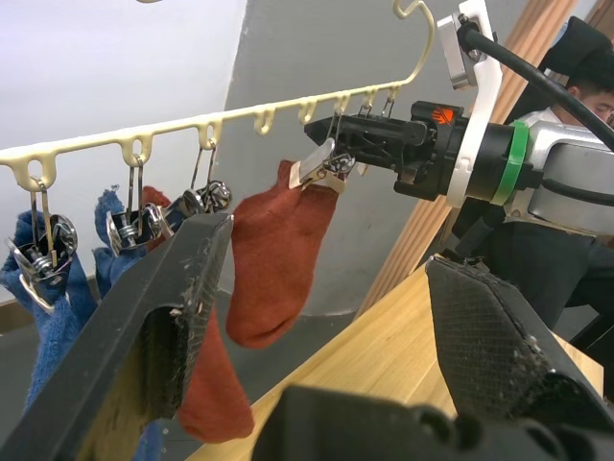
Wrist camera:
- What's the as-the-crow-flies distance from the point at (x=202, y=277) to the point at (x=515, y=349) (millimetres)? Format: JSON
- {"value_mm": 57}
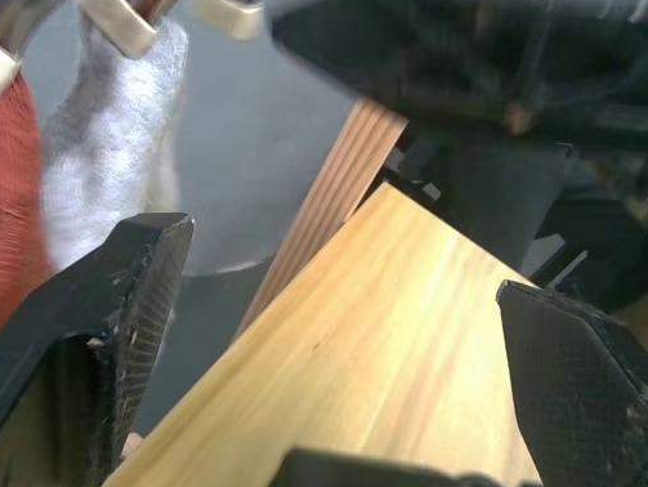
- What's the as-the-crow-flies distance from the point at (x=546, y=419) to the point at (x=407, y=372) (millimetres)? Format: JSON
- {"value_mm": 251}
